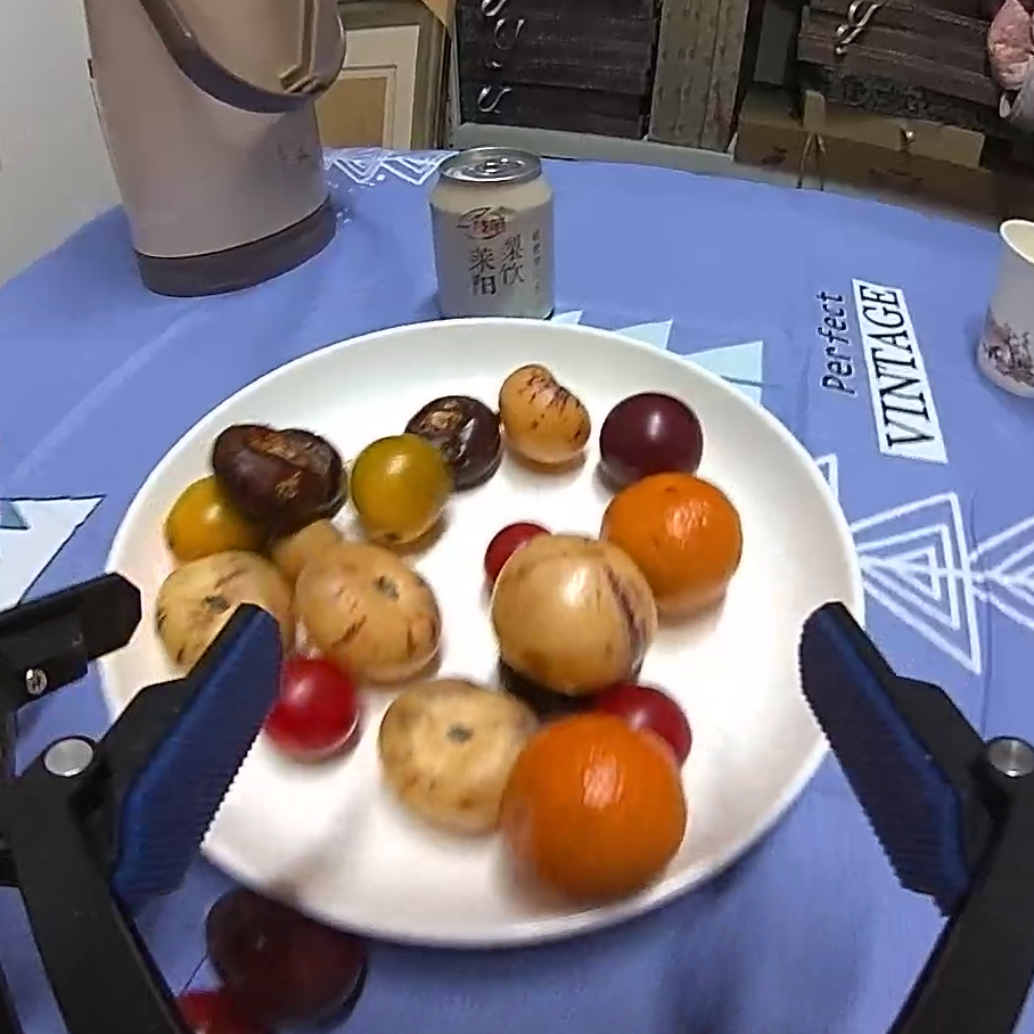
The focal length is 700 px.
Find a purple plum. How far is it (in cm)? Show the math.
Pixel: (651, 438)
Edges: (599, 450), (700, 424)
Span in the image = sqrt((700 - 599)^2 + (450 - 424)^2) = 104 px
Actual span: about 4.0 cm
Distance from the camera = focal length * actual span / span in the image = 700 * 4.0 / 104 = 26.9 cm
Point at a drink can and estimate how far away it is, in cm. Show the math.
Pixel: (493, 234)
Edges: (432, 233), (552, 233)
Span in the image = 552 - 432 = 120 px
Actual span: about 6.2 cm
Distance from the camera = focal length * actual span / span in the image = 700 * 6.2 / 120 = 36.2 cm
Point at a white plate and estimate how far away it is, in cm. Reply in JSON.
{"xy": [766, 461], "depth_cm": 26.2}
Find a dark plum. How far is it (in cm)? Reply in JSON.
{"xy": [282, 957], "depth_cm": 12.3}
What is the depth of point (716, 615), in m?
0.233
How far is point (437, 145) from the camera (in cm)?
132.9
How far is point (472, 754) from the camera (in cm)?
16.4
